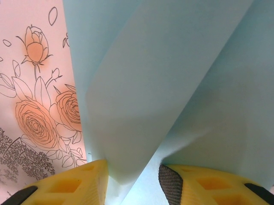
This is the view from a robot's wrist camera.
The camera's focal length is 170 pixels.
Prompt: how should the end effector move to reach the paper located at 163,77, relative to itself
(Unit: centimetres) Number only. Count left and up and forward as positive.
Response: (-0.9, 5.3, -0.5)

